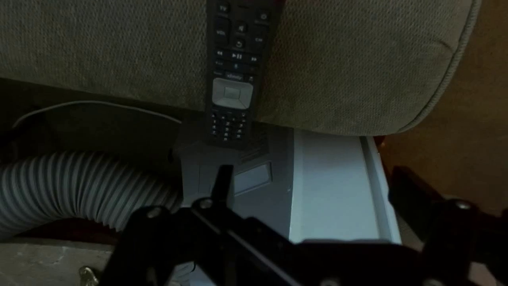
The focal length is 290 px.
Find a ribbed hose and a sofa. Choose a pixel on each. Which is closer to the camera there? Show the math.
Ribbed hose: at (91, 186), depth ≈ 50.2 cm
Sofa: at (357, 67), depth ≈ 26.0 cm
Comparison: 26.0 < 50.2
Closer: sofa
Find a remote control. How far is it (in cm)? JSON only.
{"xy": [238, 71], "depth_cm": 22.8}
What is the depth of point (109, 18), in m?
0.229
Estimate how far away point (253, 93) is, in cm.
24.8
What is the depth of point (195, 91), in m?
0.281
